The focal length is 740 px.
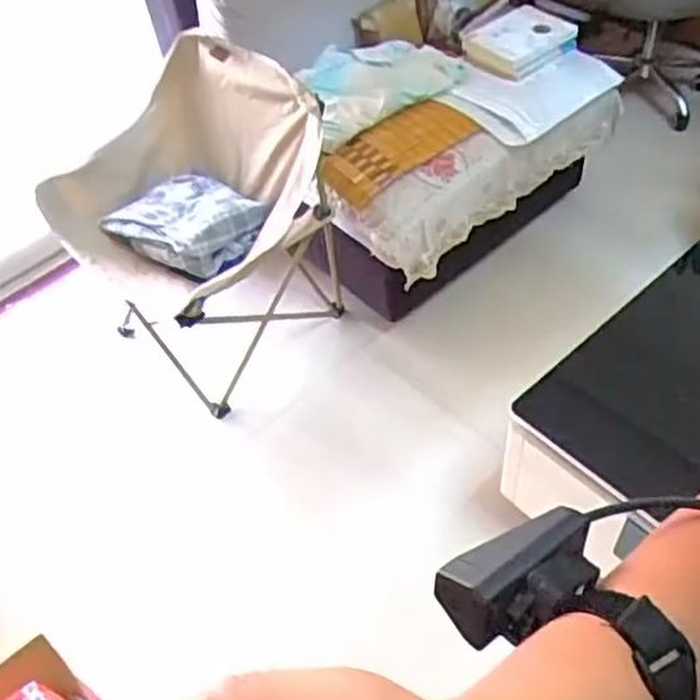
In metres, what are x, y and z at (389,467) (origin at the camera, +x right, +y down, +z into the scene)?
(0.103, 0.305, 1.926)

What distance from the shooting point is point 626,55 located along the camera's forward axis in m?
2.37

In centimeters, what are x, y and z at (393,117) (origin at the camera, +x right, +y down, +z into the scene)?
(10.3, -55.1, 176.1)

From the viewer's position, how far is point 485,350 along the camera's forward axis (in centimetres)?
199.2

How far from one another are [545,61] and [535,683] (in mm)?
1820

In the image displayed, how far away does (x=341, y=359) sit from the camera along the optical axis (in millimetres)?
1842

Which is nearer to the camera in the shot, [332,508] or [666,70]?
[332,508]

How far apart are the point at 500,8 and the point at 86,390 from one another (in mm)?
1526

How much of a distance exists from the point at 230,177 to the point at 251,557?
3.168 ft

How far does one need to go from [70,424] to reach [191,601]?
0.60 metres

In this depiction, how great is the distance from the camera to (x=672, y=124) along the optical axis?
2.21 meters

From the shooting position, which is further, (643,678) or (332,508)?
(332,508)

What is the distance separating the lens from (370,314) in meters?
1.98

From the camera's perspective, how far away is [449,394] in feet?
6.26

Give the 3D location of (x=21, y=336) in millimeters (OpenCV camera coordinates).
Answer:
(-963, -40, 2181)

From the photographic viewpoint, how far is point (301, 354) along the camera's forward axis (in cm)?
183.8

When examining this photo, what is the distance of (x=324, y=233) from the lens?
1780mm

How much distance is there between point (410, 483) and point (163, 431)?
2.116 ft

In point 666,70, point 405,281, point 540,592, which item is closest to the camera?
point 540,592

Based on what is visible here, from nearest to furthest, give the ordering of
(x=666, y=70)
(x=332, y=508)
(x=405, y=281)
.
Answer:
(x=405, y=281) → (x=332, y=508) → (x=666, y=70)

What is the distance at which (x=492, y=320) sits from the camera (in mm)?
1988

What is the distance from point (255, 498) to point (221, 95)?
0.99 meters

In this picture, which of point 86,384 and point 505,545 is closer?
point 505,545
